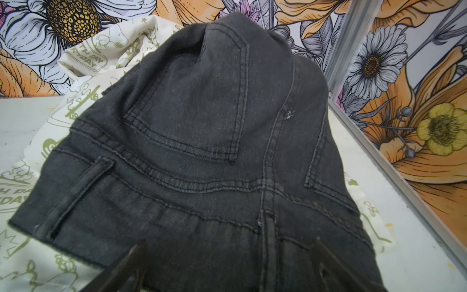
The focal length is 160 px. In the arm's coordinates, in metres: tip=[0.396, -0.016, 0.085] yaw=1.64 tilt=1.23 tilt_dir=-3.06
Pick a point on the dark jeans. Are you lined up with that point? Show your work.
Dark jeans: pixel (214, 126)
Where the gripper would land if it went straight down: (227, 257)
Gap right in the image ≈ -0.011 m
Gap up in the image ≈ 0.093 m
Image right, in the arm's axes = (cos(yaw), sin(yaw)) = (cos(1.64), sin(1.64)) = (-0.069, 0.998)
Image up, in the arm's axes = (-sin(yaw), cos(yaw)) = (-0.998, -0.069)
Move = gap right × image right + gap up × image up = -0.011 × (-0.069, 0.998) + 0.093 × (-0.998, -0.069) = (-0.092, -0.017) m
Target = tip + move = (0.396, -0.016) + (-0.092, -0.017) = (0.304, -0.033) m
Length of the move = √((-0.092)² + (-0.017)²) = 0.094 m
Lined up (within 0.02 m)? 0.094 ≥ 0.02, so no
